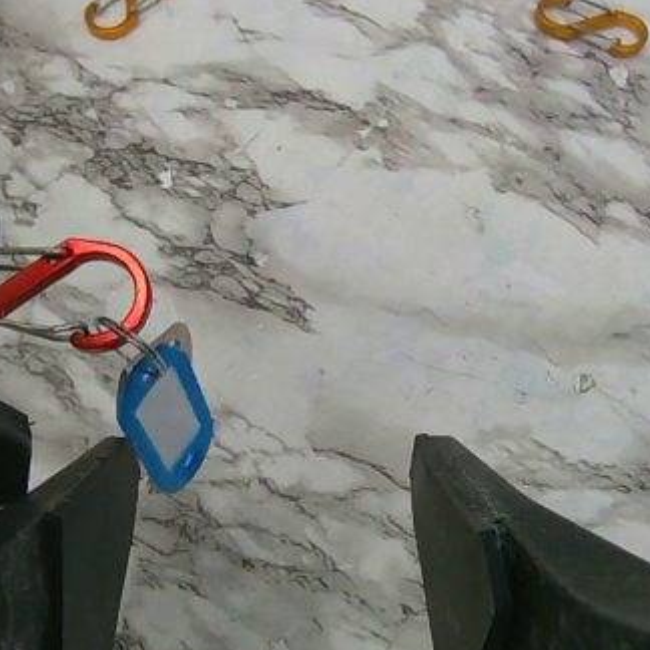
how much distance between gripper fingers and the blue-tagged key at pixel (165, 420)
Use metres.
approx. 0.038m
